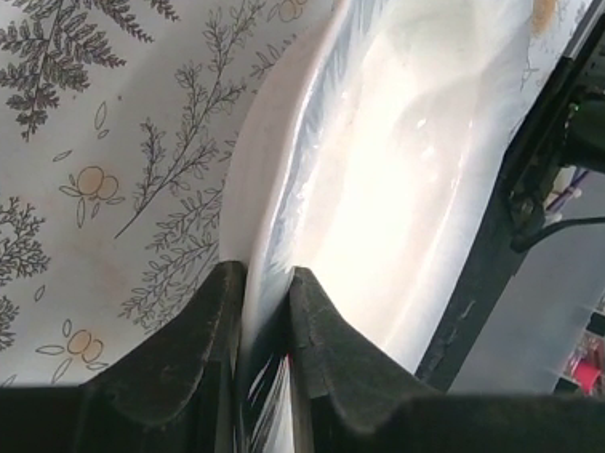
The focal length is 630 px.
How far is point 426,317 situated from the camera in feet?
0.809

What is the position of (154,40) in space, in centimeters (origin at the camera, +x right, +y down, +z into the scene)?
(-5.0, -6.2, 20.6)

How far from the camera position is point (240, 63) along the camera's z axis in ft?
0.783

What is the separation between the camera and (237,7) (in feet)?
0.748

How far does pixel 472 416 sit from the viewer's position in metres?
0.034

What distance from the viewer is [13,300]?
198mm

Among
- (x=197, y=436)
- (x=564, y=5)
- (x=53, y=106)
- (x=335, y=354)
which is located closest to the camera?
(x=197, y=436)

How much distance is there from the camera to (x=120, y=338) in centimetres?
23.9

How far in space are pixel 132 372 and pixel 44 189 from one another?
12.9 cm

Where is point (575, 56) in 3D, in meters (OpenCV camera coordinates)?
(0.221, -0.138, 0.513)

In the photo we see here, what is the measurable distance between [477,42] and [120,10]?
11.4 cm

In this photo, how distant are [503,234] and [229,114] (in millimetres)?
333

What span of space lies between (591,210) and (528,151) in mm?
233

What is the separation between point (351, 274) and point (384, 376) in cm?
12.6

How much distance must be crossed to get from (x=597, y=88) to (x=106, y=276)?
1.569 ft

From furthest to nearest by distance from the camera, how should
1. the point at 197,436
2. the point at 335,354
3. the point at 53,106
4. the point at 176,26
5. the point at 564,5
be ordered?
the point at 564,5, the point at 176,26, the point at 53,106, the point at 335,354, the point at 197,436

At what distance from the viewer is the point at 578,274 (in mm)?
761

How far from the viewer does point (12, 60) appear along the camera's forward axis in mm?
172

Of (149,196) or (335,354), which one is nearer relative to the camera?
(335,354)

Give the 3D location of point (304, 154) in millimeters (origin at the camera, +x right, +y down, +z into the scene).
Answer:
(0, -14, 125)

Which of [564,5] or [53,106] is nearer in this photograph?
[53,106]

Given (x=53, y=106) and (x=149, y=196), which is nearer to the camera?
(x=53, y=106)

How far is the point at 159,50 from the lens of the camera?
20.9 cm
